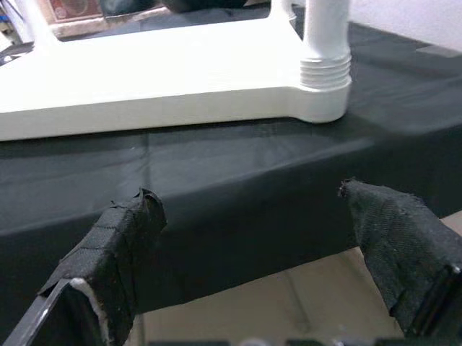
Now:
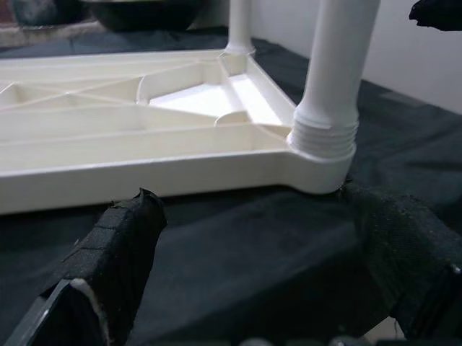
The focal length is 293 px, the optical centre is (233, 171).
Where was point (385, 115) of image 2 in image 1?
[414, 68]
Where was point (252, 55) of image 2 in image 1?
[292, 20]
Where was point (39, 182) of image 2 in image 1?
[110, 108]
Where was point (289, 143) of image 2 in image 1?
[293, 80]
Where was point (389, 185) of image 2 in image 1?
[389, 119]
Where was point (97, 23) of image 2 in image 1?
[164, 8]
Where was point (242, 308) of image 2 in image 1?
[237, 188]
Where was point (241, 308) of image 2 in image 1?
[236, 189]
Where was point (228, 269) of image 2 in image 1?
[233, 167]
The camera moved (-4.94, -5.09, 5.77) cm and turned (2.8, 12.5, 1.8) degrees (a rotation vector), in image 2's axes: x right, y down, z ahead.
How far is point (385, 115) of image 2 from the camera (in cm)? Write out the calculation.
In image 1: (414, 68)
Lens distortion: small
With the camera's turn undone = (414, 68) rotated by (-2.8, -12.5, -1.8) degrees = (331, 89)
Parallax in x = 331 - 385 = -54 px
Pixels from centre = 331 - 233 = 98 px
Depth = (focal length * move right - pixels from centre * move ahead) / parallax = (293 * (-4.94) - 98 * 5.77) / (-54) = (-1447.42 - 565.46) / (-54) = -2012.88 / (-54) = 37.3 cm
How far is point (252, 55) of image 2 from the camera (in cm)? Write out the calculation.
In image 1: (292, 20)
Lens distortion: small
With the camera's turn undone = (292, 20) rotated by (-2.8, -12.5, -1.8) degrees = (222, 39)
Parallax in x = 222 - 252 = -30 px
Pixels from centre = 222 - 233 = -11 px
Depth = (focal length * move right - pixels from centre * move ahead) / parallax = (293 * (-4.94) - (-11) * 5.77) / (-30) = (-1447.42 - (-63.47)) / (-30) = -1383.95 / (-30) = 46.1 cm
